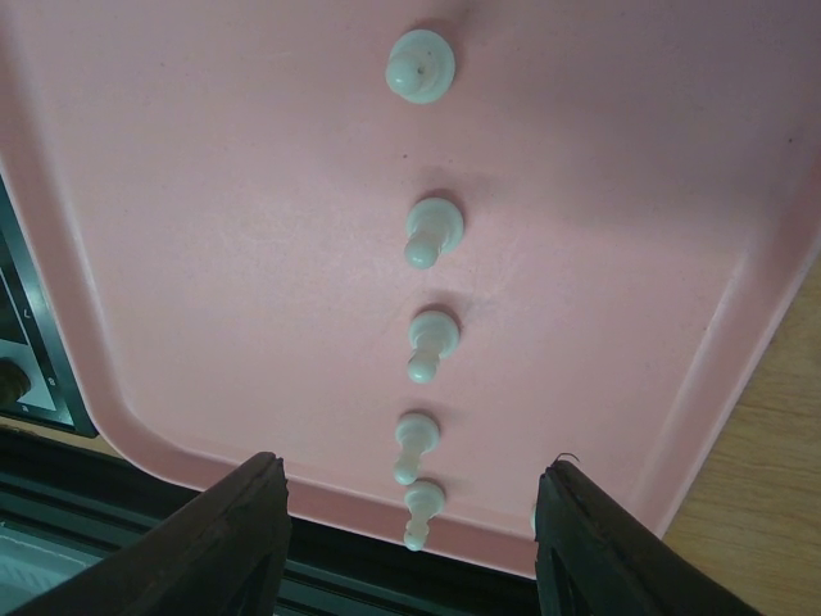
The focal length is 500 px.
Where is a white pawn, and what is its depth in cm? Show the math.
Pixel: (417, 430)
Edges: (415, 479), (418, 414)
Size in the image = √((418 - 415)² + (479 - 414)²) = 65 px
Real size ≈ 2.2 cm
Distance from the camera = focal length × real size / size in the image = 500 × 2.2 / 65 = 16.9 cm
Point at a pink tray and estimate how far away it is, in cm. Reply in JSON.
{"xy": [218, 167], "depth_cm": 14.6}
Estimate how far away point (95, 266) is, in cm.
17.7
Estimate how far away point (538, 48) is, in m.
0.113
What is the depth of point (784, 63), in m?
0.104
